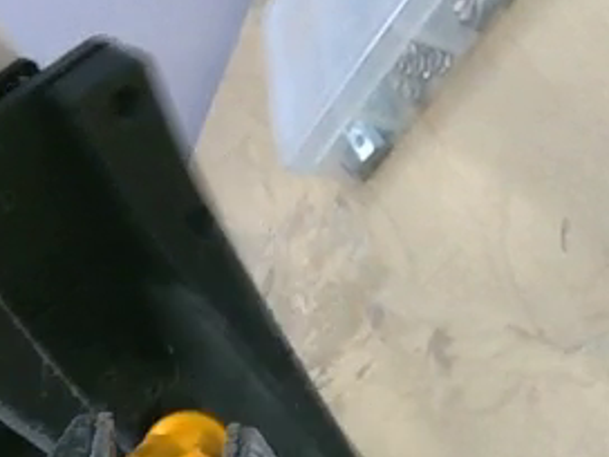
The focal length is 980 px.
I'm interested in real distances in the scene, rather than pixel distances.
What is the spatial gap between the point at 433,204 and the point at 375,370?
81mm

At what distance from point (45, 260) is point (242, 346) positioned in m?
0.047

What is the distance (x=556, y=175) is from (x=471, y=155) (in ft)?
0.191

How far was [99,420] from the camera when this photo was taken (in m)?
0.139

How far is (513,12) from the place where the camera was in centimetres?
43.8

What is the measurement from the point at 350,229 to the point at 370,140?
50mm

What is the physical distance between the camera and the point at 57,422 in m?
0.199

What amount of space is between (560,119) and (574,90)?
0.012m

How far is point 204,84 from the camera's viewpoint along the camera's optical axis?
780mm

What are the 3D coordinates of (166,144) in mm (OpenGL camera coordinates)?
(-30, 18, -211)

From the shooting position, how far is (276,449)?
212mm

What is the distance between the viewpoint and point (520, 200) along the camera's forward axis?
0.398 m

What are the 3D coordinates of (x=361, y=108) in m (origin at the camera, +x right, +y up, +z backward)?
(0.026, 0.057, -0.475)

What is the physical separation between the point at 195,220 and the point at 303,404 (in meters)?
0.047

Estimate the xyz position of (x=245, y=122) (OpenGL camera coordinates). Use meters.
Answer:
(-0.044, 0.075, -0.693)

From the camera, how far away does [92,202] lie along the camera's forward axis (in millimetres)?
207

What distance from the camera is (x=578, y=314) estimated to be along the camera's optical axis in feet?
1.156

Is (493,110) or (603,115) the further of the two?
(493,110)

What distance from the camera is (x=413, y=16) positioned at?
1.444ft
